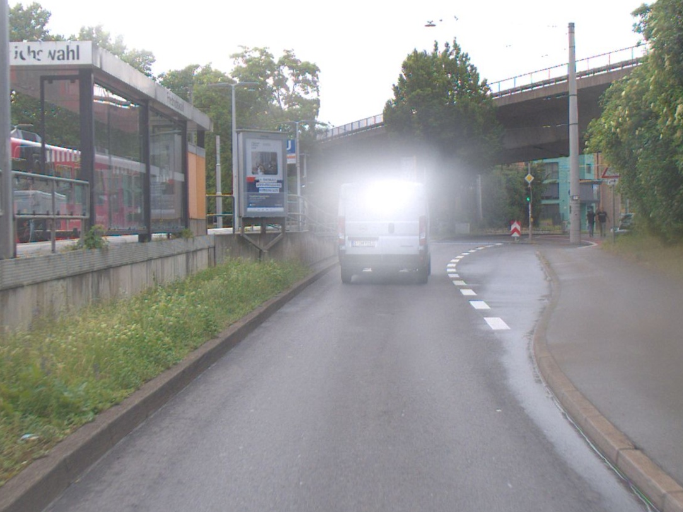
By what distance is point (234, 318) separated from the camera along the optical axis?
13.4m

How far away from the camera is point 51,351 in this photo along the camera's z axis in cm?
764

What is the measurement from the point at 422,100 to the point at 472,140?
13.0 ft

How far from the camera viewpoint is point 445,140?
6573cm

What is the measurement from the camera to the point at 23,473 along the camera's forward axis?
5.49 m

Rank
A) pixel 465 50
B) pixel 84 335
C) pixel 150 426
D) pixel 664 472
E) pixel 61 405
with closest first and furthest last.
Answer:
pixel 664 472 → pixel 61 405 → pixel 150 426 → pixel 84 335 → pixel 465 50

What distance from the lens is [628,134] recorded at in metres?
25.6

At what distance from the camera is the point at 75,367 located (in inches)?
314

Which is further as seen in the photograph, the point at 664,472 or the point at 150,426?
the point at 150,426

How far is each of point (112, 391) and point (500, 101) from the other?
66.2 metres

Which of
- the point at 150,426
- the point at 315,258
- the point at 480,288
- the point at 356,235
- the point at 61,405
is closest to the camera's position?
the point at 61,405

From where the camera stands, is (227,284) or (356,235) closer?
(227,284)

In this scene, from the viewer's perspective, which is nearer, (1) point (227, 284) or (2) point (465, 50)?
(1) point (227, 284)

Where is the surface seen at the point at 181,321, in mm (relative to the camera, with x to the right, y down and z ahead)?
(-1734, 678, 11053)

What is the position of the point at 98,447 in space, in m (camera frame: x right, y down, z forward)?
(-1.51, 1.13, 6.33)

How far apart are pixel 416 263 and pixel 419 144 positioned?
1862 inches

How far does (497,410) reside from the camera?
26.6 feet

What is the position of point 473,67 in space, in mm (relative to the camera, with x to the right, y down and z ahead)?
(8917, -12158, 68501)

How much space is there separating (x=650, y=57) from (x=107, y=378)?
12.2 m

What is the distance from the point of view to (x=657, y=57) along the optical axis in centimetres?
1716

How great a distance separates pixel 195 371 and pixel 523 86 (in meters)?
63.7

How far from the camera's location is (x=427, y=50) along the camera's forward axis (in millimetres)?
67581

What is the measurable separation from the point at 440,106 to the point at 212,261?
4176cm
